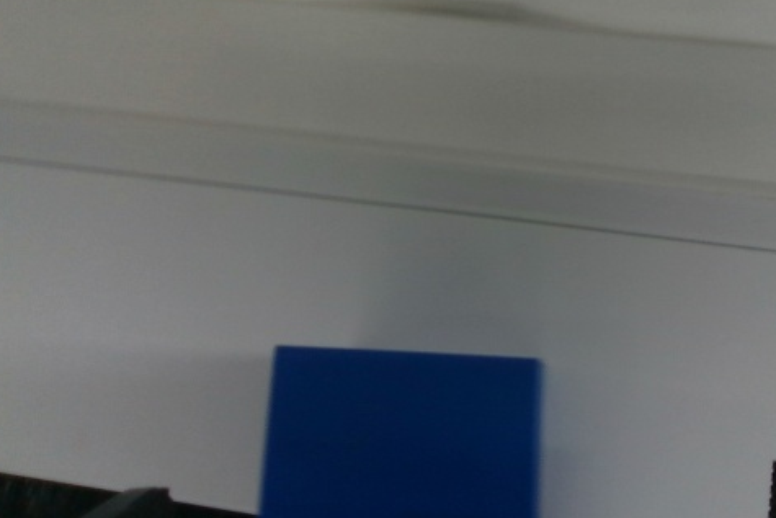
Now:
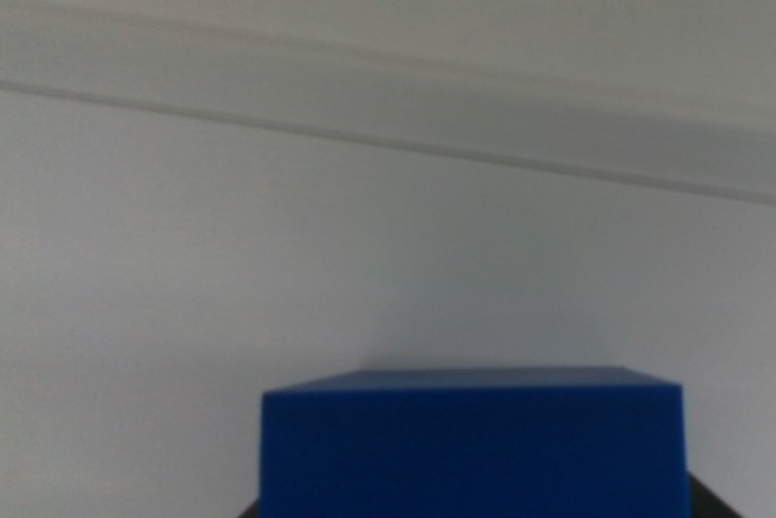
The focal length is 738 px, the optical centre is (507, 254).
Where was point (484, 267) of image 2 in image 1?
[423, 268]
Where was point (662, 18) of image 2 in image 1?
[567, 67]
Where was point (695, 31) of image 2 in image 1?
[593, 76]
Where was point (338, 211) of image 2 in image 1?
[310, 226]
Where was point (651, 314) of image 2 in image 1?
[556, 305]
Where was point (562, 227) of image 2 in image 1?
[486, 236]
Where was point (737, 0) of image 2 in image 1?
[627, 51]
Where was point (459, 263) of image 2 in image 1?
[403, 266]
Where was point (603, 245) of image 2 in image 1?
[518, 250]
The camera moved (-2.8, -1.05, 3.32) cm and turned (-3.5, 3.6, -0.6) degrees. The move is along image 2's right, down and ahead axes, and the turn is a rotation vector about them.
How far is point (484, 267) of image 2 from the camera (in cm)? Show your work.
Same point in image 1: (423, 268)
Lens distortion: small
Without the rotation = (423, 268) rotated by (3.5, -3.6, 0.6) degrees = (376, 222)
Disparity in x = 376 - 484 = -108 px
Pixels from centre = 376 - 507 = -131 px
Depth = (focal length * move right - pixels from centre * move ahead) / disparity = (738 * (-2.8) - (-131) * 3.32) / (-108) = (-2066.4 - (-434.92)) / (-108) = -1631.48 / (-108) = 15.1 cm
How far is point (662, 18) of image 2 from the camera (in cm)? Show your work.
Same point in image 1: (567, 67)
Lens distortion: small
Without the rotation = (567, 67) rotated by (3.5, -3.6, 0.6) degrees = (523, 19)
Disparity in x = 523 - 662 = -139 px
Pixels from centre = 523 - 507 = 16 px
Depth = (focal length * move right - pixels from centre * move ahead) / disparity = (738 * (-2.8) - 16 * 3.32) / (-139) = (-2066.4 - 53.12) / (-139) = -2119.52 / (-139) = 15.2 cm
